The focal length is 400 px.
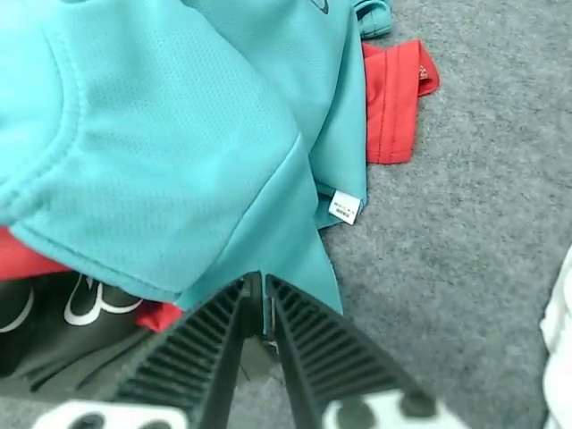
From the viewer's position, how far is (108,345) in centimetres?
15.2

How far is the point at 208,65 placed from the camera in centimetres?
13.2

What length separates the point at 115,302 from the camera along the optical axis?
5.36 inches

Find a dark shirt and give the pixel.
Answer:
(54, 332)

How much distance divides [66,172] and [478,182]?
7.87 inches

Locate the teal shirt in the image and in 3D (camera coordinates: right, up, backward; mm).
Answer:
[180,134], at (-31, 24, -121)

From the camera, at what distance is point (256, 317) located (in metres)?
0.12

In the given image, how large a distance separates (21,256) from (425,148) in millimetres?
197

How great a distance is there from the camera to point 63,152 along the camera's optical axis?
99mm

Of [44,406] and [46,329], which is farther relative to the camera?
[44,406]

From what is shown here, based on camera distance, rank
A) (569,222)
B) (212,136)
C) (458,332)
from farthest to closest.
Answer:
(569,222)
(458,332)
(212,136)

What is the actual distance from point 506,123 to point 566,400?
149 mm

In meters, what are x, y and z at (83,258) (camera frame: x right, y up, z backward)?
(-0.049, -0.010, -0.098)

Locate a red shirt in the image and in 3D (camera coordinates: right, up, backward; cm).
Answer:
(393,99), at (5.6, 6.0, -20.8)

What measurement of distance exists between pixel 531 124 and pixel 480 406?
0.16 m

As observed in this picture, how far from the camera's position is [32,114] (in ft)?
0.33

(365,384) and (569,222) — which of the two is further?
(569,222)

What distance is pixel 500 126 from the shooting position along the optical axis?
0.23m

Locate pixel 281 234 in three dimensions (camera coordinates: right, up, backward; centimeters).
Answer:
(-0.1, -0.7, -14.6)

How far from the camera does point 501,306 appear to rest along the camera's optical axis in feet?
0.64
